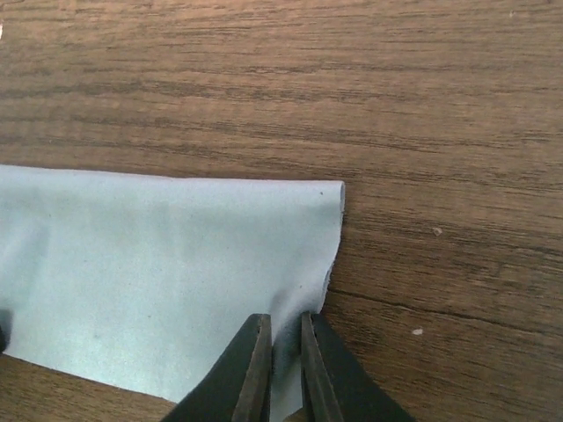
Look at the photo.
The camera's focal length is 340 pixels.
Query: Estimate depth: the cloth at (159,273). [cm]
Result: About 11.2 centimetres
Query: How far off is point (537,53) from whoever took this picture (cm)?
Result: About 9.5 centimetres
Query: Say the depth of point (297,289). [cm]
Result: About 10.0 centimetres
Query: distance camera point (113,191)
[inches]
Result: About 4.6 inches
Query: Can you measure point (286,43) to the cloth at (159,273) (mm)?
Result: About 88 millimetres
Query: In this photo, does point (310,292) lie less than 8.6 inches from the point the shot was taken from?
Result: Yes
